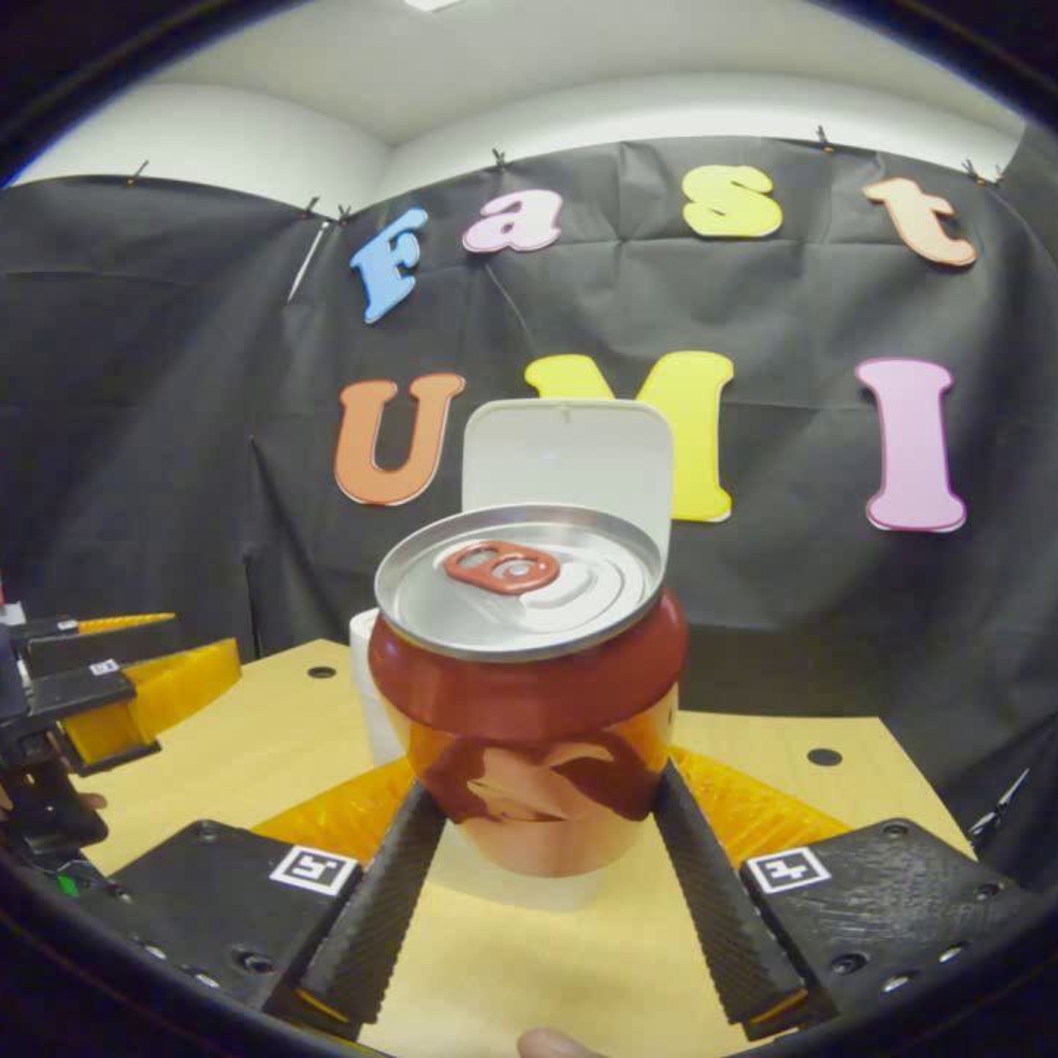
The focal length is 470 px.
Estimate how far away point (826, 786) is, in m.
0.45
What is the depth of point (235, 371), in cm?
87.6
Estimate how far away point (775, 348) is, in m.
0.62
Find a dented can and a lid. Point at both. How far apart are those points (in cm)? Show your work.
Dented can: pixel (526, 648), depth ≈ 7.2 cm
Lid: pixel (513, 582), depth ≈ 8.5 cm
Difference in the image plane ≈ 1.1 cm
Depth difference = 8.5 - 7.2 = 1.3 cm
Total distance = sqrt(difference in the image plane^2 + depth difference^2) = sqrt(1.1^2 + 1.3^2) = 1.7 cm
